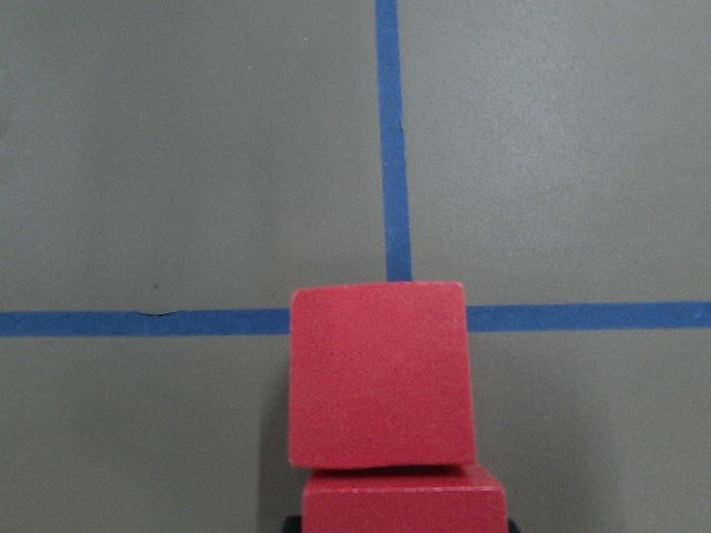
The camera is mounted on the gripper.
Is the red block seen at (381,385) small enough across to fit a 2.2 centimetres opening? Answer yes or no. no
